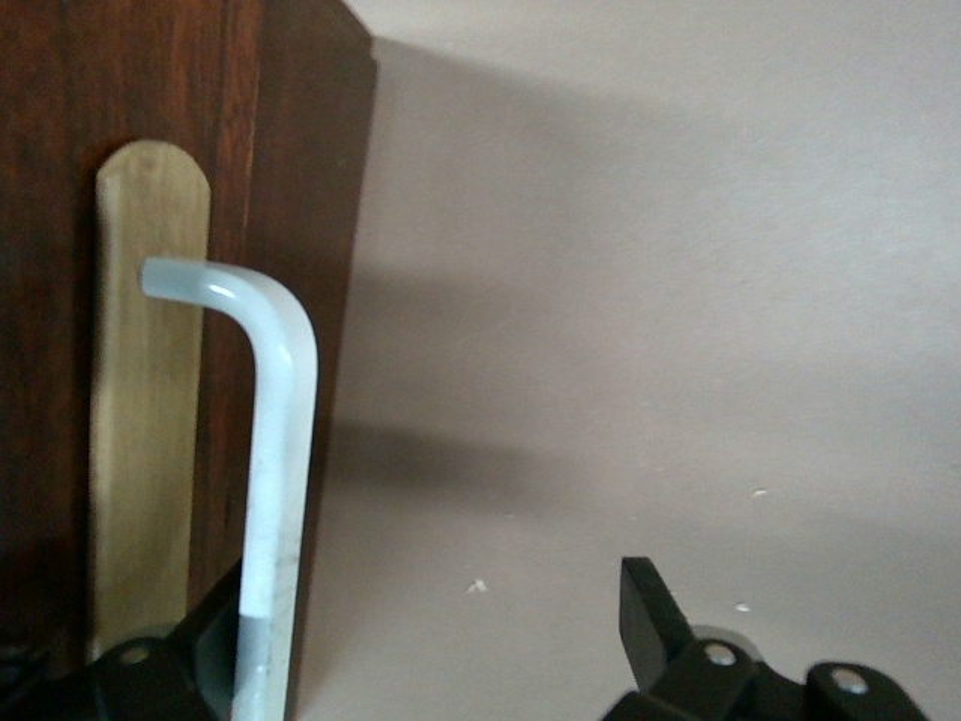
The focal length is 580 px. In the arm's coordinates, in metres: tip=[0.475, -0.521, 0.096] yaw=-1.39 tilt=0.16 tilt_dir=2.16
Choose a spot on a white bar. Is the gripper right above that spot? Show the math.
White bar: pixel (275, 322)
Going straight down, the gripper lands at: (496, 467)
Offset right in the picture ≈ -0.021 m
Offset up in the picture ≈ 0.079 m
Picture right, in the arm's axes = (cos(yaw), sin(yaw)) = (cos(-1.39), sin(-1.39)) = (0.180, -0.984)
Picture up, in the arm's axes = (-sin(yaw), cos(yaw)) = (0.984, 0.180)
Move = offset right × picture right + offset up × picture up = -0.021 × (0.180, -0.984) + 0.079 × (0.984, 0.180) = (0.074, 0.035) m
Target = tip + move = (0.475, -0.521) + (0.074, 0.035) = (0.549, -0.486) m
Distance to move = √(0.074² + 0.035²) = 0.082 m
Lined up (within 0.02 m)? 0.082 ≥ 0.02, so no
